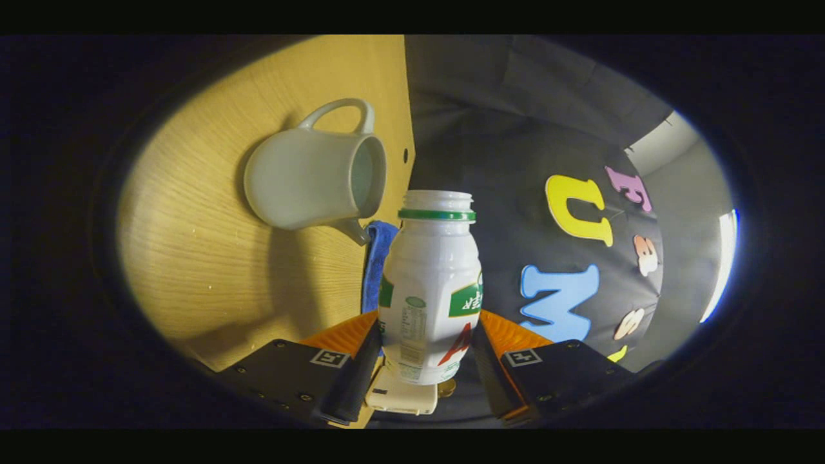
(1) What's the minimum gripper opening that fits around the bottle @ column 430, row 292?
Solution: about 0.056 metres
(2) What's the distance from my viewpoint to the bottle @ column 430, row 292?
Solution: about 0.091 metres
